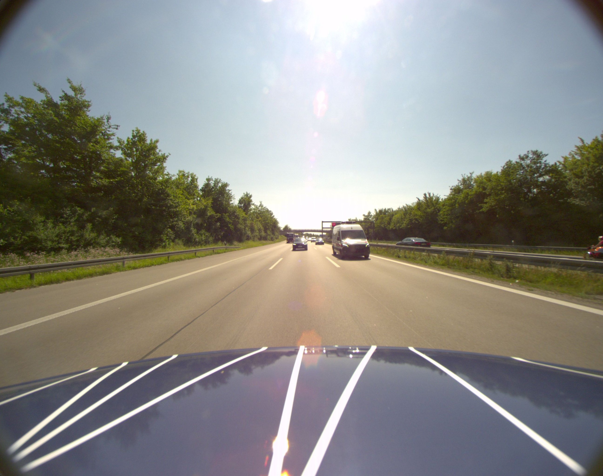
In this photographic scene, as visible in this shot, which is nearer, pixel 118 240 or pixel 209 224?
pixel 118 240

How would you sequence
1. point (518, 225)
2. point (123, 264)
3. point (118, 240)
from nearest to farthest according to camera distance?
point (123, 264)
point (118, 240)
point (518, 225)

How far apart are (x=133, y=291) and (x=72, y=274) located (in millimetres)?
4842

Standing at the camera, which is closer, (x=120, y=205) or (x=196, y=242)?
(x=120, y=205)

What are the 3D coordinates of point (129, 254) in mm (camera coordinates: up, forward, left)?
(-1058, 16258, 13260)

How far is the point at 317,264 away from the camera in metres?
12.9

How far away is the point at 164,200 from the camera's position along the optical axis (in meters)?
21.1

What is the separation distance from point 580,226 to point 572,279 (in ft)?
91.3

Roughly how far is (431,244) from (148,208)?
85.6ft

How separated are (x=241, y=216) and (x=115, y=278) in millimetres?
32679

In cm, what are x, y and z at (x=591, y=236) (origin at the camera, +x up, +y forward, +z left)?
(43, 2237, -3053)

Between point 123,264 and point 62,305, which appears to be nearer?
point 62,305

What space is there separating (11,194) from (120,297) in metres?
11.2

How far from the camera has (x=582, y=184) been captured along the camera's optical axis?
68.3 ft

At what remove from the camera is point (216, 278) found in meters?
9.37

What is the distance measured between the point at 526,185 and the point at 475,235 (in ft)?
39.2

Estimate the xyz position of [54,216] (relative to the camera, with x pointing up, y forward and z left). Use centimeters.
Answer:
(152, 1347, 1578)

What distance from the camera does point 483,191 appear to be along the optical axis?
1332 inches

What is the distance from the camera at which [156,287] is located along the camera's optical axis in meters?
7.72

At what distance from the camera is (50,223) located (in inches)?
479

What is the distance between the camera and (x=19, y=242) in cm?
1062

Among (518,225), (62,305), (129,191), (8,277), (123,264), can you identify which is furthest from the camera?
(518,225)

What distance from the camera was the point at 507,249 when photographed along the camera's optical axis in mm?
26779
